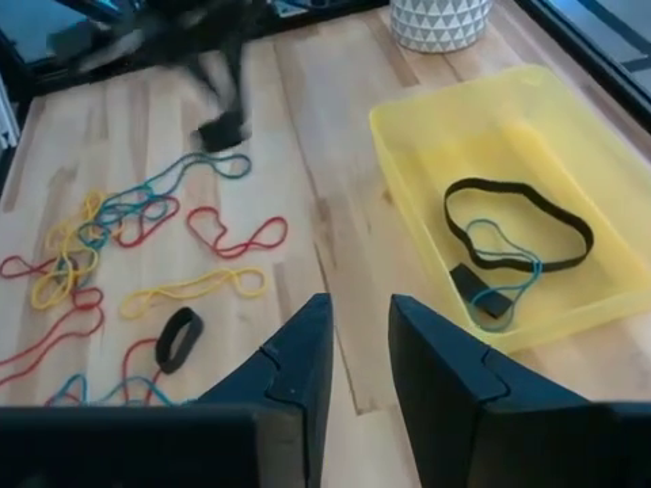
<question>Tell me which of the spot at (189, 138) and the spot at (598, 265) is more distant from the lens.
A) the spot at (189, 138) B) the spot at (598, 265)</question>
<answer>A)</answer>
<question>What's farther from the viewpoint: the spot at (73, 163) or the spot at (202, 57)?
A) the spot at (73, 163) B) the spot at (202, 57)</question>
<answer>A)</answer>
<question>I need to know: is the spot at (478, 151) nearer the camera than the spot at (544, 227) is?
A) No B) Yes</question>
<answer>A)</answer>
<question>Distance of the spot at (37, 372) from the lens?
A) 394 millimeters B) 273 millimeters C) 567 millimeters</question>
<answer>A)</answer>
<question>Between the spot at (189, 138) and the spot at (478, 151), what's the distance?
A) 344 millimeters B) 619 millimeters</question>
<answer>A)</answer>
